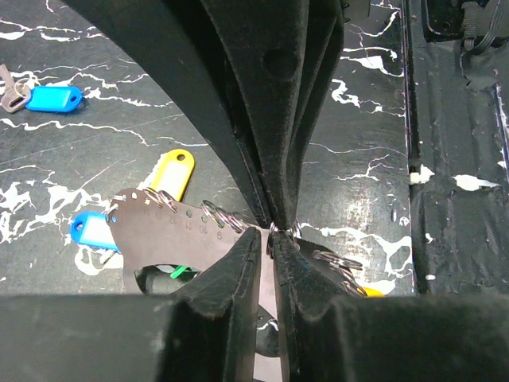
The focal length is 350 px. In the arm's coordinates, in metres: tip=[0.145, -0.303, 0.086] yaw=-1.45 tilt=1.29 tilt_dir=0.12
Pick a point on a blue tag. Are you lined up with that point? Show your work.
Blue tag: at (53, 99)
Where the gripper would land if lowered vertically: (265, 235)
Error right in the image: about -0.166 m
Error up in the image: about 0.129 m
Image right, in the arm's axes = (cos(yaw), sin(yaw)) = (cos(-1.45), sin(-1.45)) = (0.121, -0.993)
Image up, in the arm's axes = (-sin(yaw), cos(yaw)) = (0.993, 0.121)
Move = error right * image right + error up * image up = -0.166 * (0.121, -0.993) + 0.129 * (0.993, 0.121) = (0.108, 0.180) m
New position = tip + move = (0.145, -0.303) + (0.108, 0.180) = (0.253, -0.123) m
Distance to move = sqrt(0.108^2 + 0.180^2) = 0.210 m
Lined up (within 0.02 m)? 0.210 >= 0.02, so no
